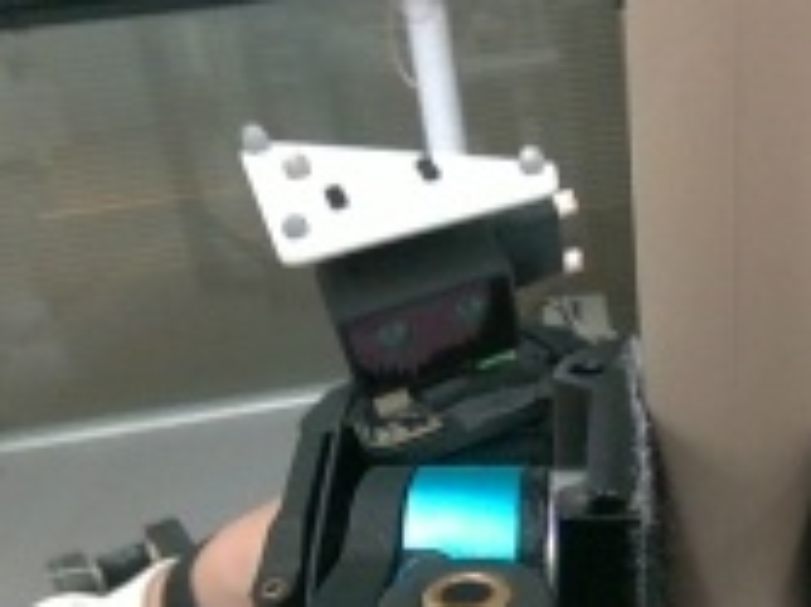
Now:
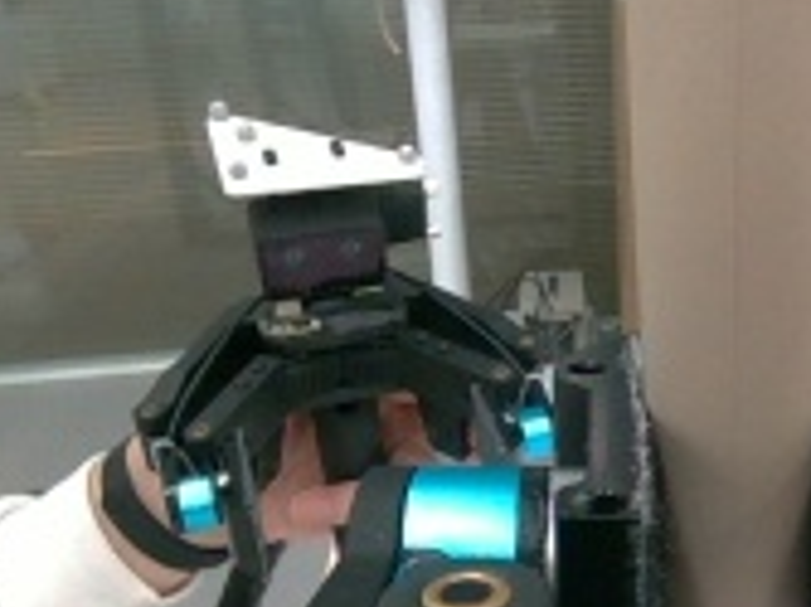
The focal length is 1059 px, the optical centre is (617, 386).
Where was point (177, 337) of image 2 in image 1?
[203, 389]
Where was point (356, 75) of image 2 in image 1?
[360, 117]
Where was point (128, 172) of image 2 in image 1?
[143, 227]
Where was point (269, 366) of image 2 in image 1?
moved
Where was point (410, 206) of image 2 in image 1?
moved
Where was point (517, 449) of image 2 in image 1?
hidden
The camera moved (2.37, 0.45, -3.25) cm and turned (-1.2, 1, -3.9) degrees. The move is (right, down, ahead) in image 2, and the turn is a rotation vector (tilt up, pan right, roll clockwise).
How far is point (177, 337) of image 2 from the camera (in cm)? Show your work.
In image 1: (203, 389)
Lens distortion: small
With the camera's turn undone = (203, 389) rotated by (1.2, -1, 3.9) degrees = (183, 338)
Parallax in x = 183 - 177 = 6 px, too small to triangulate
Estimated depth ≈ 272.8 cm
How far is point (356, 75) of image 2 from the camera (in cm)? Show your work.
In image 1: (360, 117)
Lens distortion: small
With the camera's turn undone = (360, 117) rotated by (1.2, -1, 3.9) degrees = (359, 74)
Parallax in x = 359 - 356 = 3 px, too small to triangulate
Estimated depth ≈ 260.6 cm
